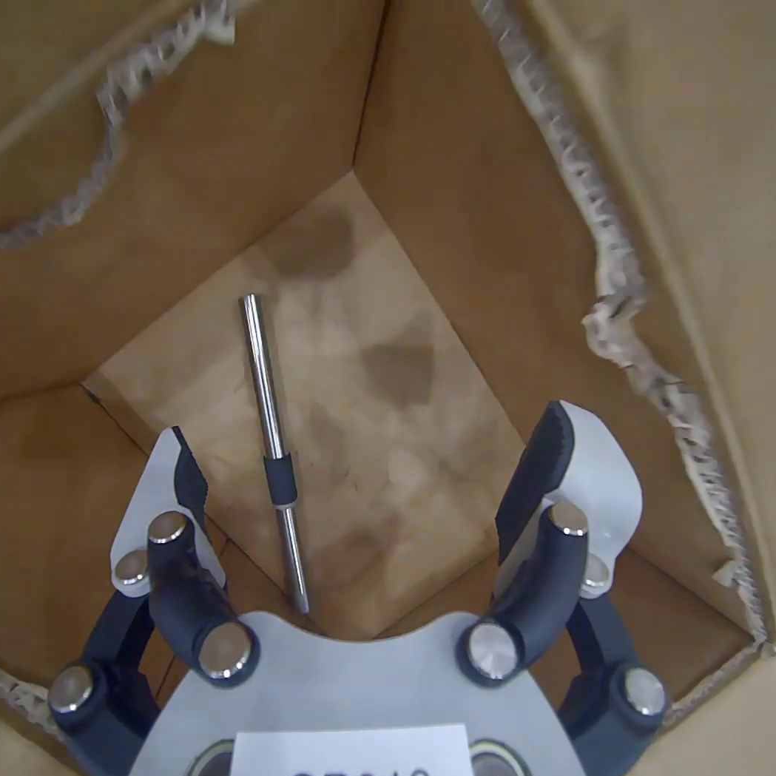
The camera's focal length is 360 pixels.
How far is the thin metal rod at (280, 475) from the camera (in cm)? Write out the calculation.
Actual size ~ 22.7 cm
Endpoints: (250, 294), (303, 613)
Apparent size = sqrt((303 - 250)**2 + (613 - 294)**2) = 323 px
Depth = focal length * actual size / apparent size = 360 * 22.7 / 323 = 25.3 cm
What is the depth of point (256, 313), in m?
0.215
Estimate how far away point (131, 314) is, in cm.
18.4
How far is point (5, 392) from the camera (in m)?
0.153
